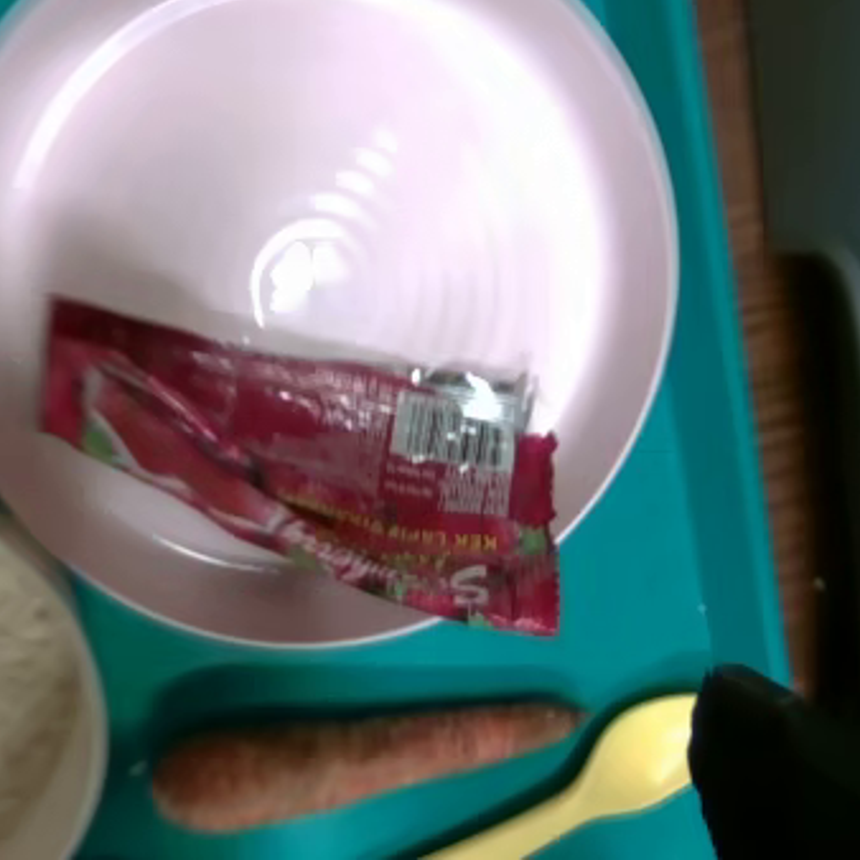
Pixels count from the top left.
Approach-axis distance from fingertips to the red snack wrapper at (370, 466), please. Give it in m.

About 0.118 m.

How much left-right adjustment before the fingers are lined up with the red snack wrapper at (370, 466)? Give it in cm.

Probably 1.4 cm to the right.

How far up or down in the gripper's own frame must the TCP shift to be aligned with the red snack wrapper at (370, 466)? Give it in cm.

Go 3.8 cm down.

